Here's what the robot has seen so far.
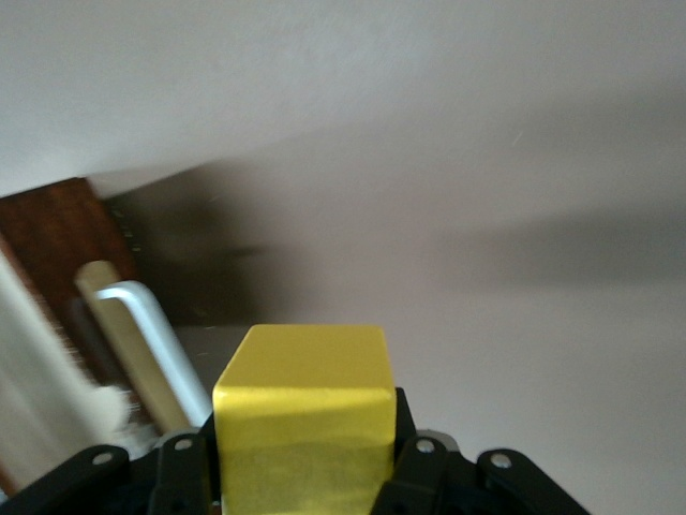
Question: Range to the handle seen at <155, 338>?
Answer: About 0.300 metres.

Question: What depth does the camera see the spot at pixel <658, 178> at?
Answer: About 0.273 metres.

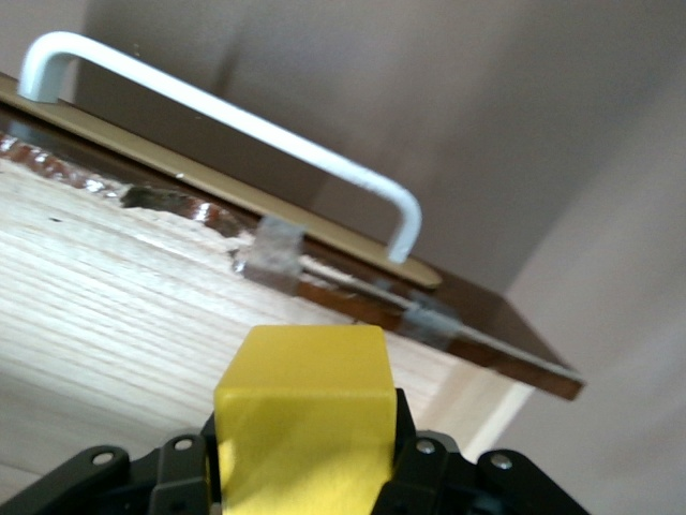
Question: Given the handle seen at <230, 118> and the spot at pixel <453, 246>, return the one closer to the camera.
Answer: The handle seen at <230, 118>.

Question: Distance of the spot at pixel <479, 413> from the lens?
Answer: About 0.204 metres.

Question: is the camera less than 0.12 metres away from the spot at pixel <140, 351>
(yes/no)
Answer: No.

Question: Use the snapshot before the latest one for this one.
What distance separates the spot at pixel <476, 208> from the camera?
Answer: About 0.323 metres.

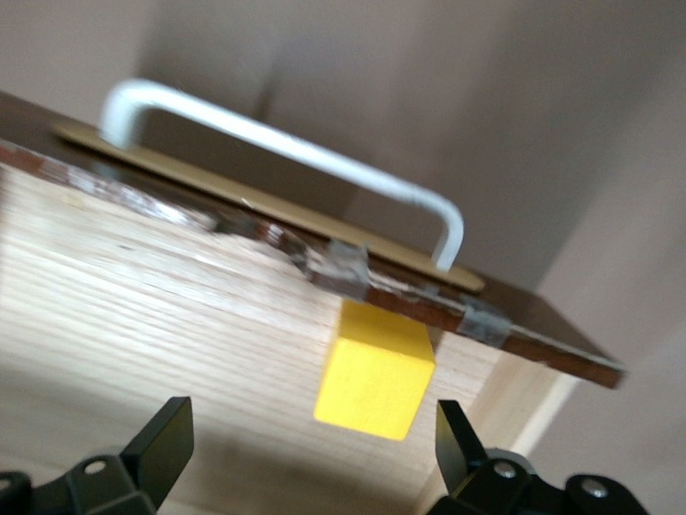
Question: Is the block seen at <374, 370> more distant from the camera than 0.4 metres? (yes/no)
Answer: No.

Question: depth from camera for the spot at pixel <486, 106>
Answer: About 0.299 metres.

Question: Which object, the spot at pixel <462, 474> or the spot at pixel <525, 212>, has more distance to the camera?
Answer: The spot at pixel <525, 212>.

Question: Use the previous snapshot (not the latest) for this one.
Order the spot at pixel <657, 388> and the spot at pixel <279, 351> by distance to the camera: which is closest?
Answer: The spot at pixel <279, 351>.

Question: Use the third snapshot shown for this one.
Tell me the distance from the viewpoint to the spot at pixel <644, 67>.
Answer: About 0.287 metres.

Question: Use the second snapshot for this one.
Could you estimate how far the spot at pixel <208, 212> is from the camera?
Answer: About 0.148 metres.

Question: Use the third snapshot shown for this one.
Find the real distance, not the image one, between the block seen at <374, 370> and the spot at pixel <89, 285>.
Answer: About 0.171 metres.

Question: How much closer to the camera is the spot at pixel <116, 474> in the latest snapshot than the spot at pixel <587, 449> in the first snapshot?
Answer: 0.280 metres.

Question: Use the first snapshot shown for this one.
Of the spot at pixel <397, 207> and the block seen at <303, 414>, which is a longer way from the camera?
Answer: The spot at pixel <397, 207>.

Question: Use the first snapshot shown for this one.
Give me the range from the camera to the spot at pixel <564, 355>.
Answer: About 0.351 metres.

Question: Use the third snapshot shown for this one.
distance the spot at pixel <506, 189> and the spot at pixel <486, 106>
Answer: About 0.065 metres.

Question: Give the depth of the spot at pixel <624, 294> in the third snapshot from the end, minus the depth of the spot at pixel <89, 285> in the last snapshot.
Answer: 0.074 metres.

